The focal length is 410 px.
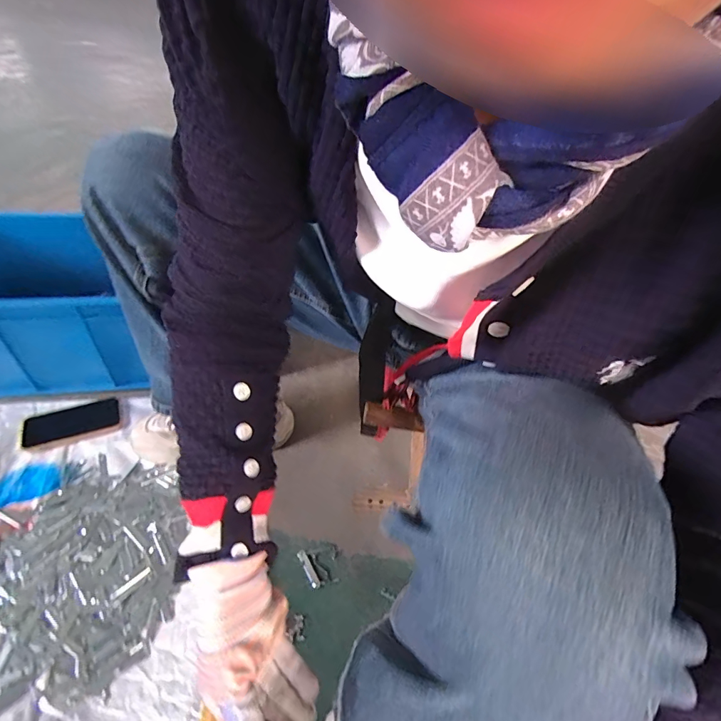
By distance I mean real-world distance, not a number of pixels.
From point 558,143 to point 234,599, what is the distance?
1.080 ft

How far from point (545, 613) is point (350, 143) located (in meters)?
0.213

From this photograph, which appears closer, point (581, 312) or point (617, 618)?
point (617, 618)

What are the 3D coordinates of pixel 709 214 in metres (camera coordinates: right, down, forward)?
(0.122, -0.051, 0.142)

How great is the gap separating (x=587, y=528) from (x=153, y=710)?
21.07 inches

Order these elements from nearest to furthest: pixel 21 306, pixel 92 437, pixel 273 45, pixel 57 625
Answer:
pixel 273 45 → pixel 57 625 → pixel 21 306 → pixel 92 437

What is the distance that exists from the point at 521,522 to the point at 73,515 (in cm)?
68.0

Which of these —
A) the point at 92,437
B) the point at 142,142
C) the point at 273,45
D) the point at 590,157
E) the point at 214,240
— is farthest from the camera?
the point at 92,437

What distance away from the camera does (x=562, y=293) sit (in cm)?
19.7

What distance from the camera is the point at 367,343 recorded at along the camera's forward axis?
452 mm

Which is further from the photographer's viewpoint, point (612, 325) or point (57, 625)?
point (57, 625)

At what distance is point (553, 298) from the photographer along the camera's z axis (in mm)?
202

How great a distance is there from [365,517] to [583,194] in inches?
23.21

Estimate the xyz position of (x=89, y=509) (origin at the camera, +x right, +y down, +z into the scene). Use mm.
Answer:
(-406, 222, 609)

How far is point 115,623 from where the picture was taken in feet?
1.689

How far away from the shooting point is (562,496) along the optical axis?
15.7 centimetres

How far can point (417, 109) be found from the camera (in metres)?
0.132

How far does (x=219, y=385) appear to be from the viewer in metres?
0.299

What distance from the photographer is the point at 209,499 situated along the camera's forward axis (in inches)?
11.60

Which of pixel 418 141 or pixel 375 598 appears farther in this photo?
pixel 375 598

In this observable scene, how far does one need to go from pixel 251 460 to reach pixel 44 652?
44.6cm

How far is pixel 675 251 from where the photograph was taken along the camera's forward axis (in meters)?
0.157

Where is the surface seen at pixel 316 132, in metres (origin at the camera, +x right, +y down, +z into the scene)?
(-0.022, -0.117, 0.208)
